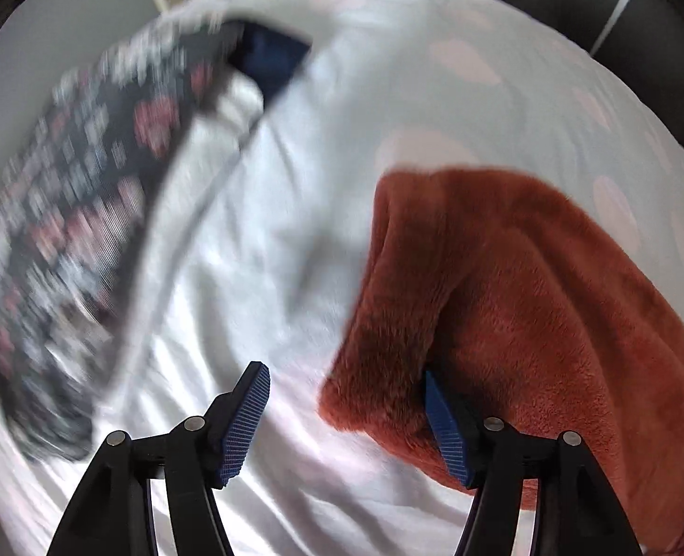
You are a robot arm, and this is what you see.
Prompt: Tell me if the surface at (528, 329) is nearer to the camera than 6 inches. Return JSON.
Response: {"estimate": true}

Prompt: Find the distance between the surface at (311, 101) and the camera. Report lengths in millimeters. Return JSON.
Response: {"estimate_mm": 172}

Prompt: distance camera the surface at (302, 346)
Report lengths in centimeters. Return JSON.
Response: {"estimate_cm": 13.6}

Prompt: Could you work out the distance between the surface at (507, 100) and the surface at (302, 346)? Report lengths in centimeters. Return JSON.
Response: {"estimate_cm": 23.5}

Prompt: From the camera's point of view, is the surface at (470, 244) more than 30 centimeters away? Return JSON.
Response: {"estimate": false}

